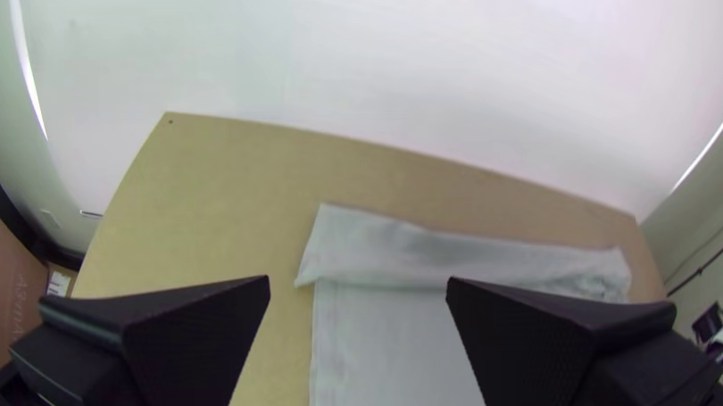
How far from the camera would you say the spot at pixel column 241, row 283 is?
85mm

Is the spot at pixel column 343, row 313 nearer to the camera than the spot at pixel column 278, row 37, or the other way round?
The spot at pixel column 343, row 313

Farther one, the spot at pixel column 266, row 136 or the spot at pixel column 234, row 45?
The spot at pixel column 266, row 136

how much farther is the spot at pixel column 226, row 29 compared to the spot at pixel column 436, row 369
50mm

